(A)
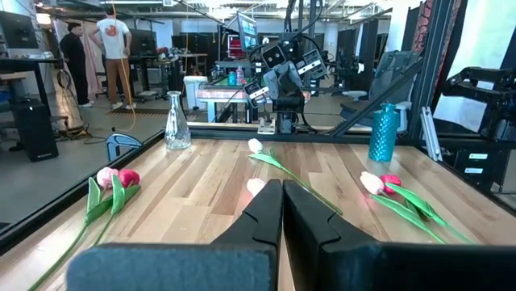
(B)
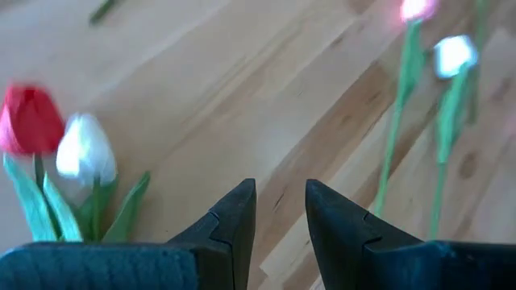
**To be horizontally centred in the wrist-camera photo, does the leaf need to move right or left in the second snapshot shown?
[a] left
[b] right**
[b]

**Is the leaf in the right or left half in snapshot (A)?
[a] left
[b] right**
[a]

